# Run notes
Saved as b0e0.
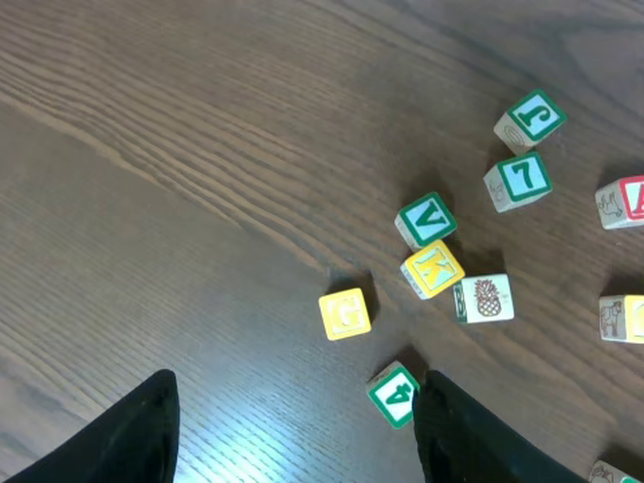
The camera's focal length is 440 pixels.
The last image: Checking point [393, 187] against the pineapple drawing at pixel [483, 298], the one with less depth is the pineapple drawing at pixel [483, 298].
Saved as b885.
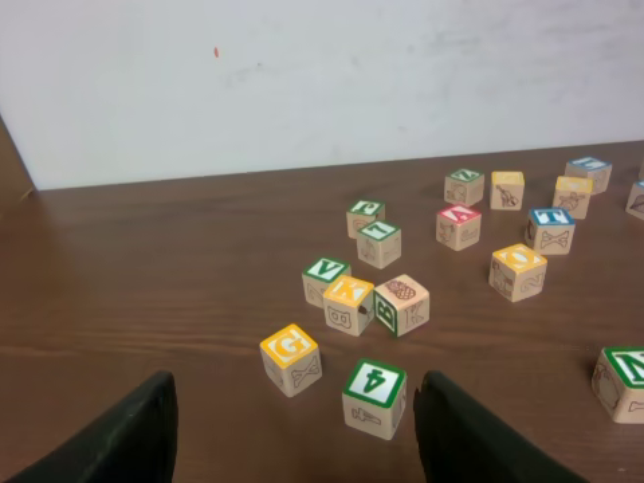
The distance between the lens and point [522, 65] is fifty-four centimetres.
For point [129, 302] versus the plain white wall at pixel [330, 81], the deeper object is the plain white wall at pixel [330, 81].
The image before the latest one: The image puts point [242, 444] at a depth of thirty-two centimetres.
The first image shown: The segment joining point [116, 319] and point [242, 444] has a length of fourteen centimetres.
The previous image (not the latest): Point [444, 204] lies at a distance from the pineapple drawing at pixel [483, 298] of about eight centimetres.
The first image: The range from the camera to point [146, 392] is eight centimetres.
